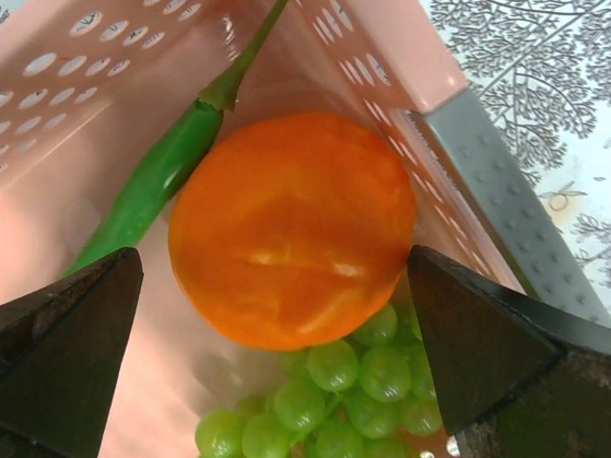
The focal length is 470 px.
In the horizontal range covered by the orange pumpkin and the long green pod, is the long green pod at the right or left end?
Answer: left
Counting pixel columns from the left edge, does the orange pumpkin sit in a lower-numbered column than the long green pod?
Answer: no
